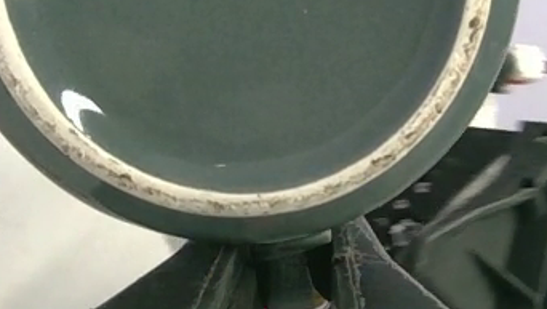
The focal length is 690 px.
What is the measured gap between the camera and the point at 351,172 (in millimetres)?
100

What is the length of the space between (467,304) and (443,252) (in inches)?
1.27

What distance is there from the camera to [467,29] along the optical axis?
0.317ft

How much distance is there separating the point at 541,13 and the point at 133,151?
2.340ft

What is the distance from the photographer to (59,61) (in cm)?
10.0

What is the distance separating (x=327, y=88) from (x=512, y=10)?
0.095ft

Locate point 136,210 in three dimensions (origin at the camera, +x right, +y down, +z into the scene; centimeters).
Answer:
(-2.0, 0.8, 10.3)

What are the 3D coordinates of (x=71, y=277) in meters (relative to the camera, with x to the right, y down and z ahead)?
(-0.189, 0.116, 0.669)

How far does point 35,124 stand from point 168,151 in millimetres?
19

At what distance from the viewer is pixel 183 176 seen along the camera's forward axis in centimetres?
10.1

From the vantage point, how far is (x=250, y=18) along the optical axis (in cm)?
9.9

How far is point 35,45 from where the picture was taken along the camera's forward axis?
100mm

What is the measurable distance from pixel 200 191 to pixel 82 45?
27 mm

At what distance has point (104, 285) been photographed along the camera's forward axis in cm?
70.3

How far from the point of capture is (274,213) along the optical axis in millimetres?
101

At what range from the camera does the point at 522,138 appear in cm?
29.3

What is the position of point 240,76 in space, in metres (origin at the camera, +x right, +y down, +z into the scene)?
(-0.005, -0.011, 0.100)
